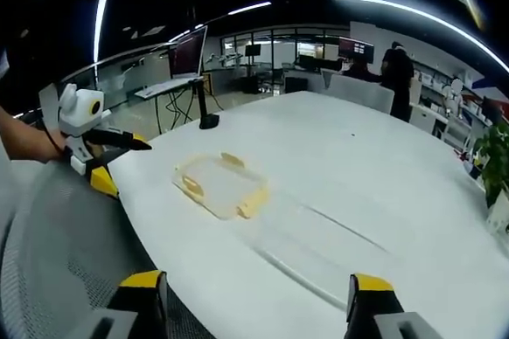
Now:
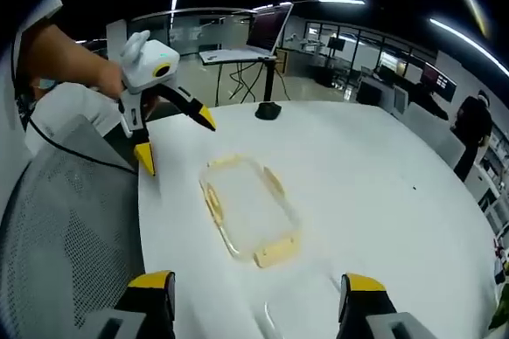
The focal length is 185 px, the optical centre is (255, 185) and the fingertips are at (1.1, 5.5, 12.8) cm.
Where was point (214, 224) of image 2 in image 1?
[197, 204]
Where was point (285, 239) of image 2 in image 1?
[256, 190]
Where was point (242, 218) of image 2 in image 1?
[218, 192]
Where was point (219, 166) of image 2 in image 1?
[185, 167]
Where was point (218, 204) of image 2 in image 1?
[196, 185]
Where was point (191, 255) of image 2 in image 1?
[186, 231]
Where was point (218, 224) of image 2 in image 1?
[200, 203]
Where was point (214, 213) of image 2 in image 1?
[194, 196]
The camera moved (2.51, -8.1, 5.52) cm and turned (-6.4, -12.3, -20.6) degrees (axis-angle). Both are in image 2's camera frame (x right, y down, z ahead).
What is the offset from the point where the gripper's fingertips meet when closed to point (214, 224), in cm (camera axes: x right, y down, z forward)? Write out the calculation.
In image 1: (197, 204)
Lens distortion: small
Corrected for the turn = (197, 204) rotated by (6.4, 12.3, 20.6) degrees = (238, 169)
Disparity in y = 169 - 224 = -55 px
Pixels from centre = 169 - 185 = -16 px
Depth = (focal length * move down - pixels from centre * move ahead) / disparity = (185 * (-8.1) - (-16) * 5.52) / (-55) = (-1498.5 - (-88.32)) / (-55) = -1410.18 / (-55) = 25.6 cm
Right of the camera: about -5.9 cm
Down from the camera: about 5.7 cm
Offset = (right, down, depth) - fingertips = (-5.9, 5.7, 25.6) - (1.1, 5.5, 12.8) = (-7.0, 0.2, 12.8) cm
Between the fingers? no
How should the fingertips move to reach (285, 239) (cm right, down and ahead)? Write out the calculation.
In image 1: (256, 190)
Lens distortion: small
Corrected for the turn = (256, 190) rotated by (6.4, 12.3, 20.6) degrees = (297, 177)
Disparity in y = 177 - 239 = -62 px
Pixels from centre = 177 - 185 = -8 px
Depth = (focal length * move down - pixels from centre * move ahead) / disparity = (185 * (-8.1) - (-8) * 5.52) / (-62) = (-1498.5 - (-44.16)) / (-62) = -1454.34 / (-62) = 23.5 cm
Right of the camera: about 3.9 cm
Down from the camera: about 7.3 cm
Offset = (right, down, depth) - fingertips = (3.9, 7.3, 23.5) - (1.1, 5.5, 12.8) = (2.8, 1.8, 10.7) cm
Between the fingers? no
